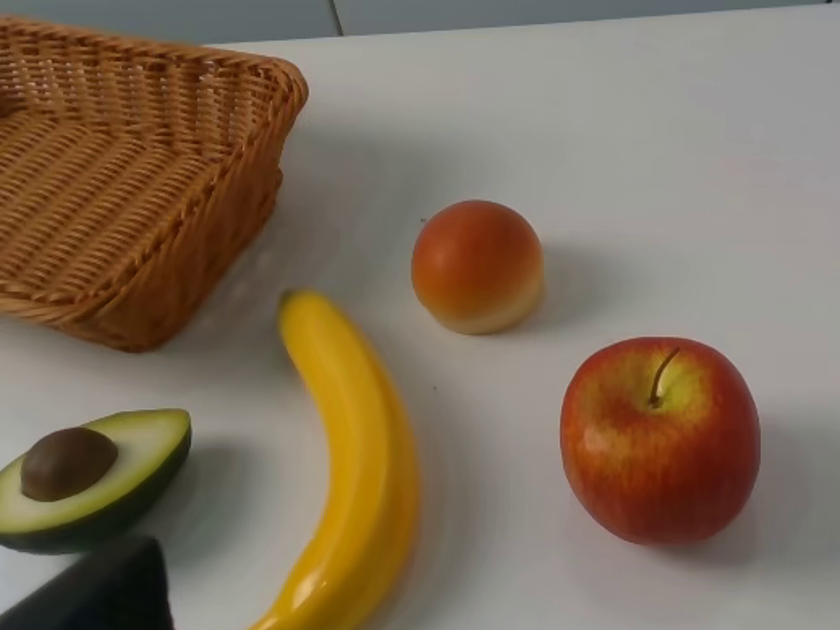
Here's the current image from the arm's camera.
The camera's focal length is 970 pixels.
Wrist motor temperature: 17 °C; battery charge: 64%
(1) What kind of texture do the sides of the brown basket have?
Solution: A woven, wicker-like texture
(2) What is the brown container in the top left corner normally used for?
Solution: It is a basket, normally used for holding or carrying things such as fruit or bread.
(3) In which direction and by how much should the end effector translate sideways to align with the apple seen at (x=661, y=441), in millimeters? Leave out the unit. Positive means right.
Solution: 48
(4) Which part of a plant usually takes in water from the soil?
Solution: The roots
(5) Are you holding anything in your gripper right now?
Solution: No, I don't appear to be holding anything.
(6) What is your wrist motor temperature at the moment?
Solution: 17 °C
